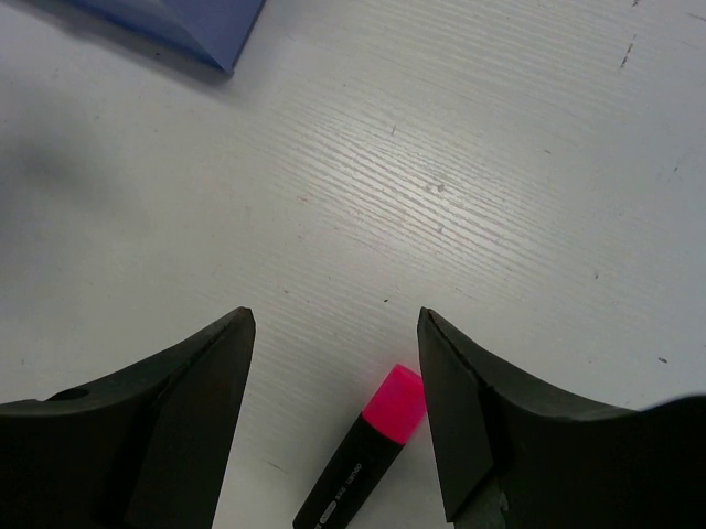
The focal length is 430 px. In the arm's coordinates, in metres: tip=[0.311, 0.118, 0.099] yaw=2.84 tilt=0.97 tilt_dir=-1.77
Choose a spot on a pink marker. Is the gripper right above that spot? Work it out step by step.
Pink marker: at (373, 446)
Spot straight below the gripper: (366, 313)
Error right in the image ≈ 0.005 m
Error up in the image ≈ -0.067 m
Image right, in the arm's axes = (cos(yaw), sin(yaw)) = (cos(2.84), sin(2.84)) = (-0.955, 0.297)
Image up, in the arm's axes = (-sin(yaw), cos(yaw)) = (-0.297, -0.955)
Move = error right × image right + error up × image up = 0.005 × (-0.955, 0.297) + (-0.067) × (-0.297, -0.955) = (0.015, 0.065) m
New position = tip + move = (0.311, 0.118) + (0.015, 0.065) = (0.326, 0.183) m
Length of the move = √(0.015² + 0.065²) = 0.067 m
Lined up (within 0.02 m)? 0.067 ≥ 0.02, so no
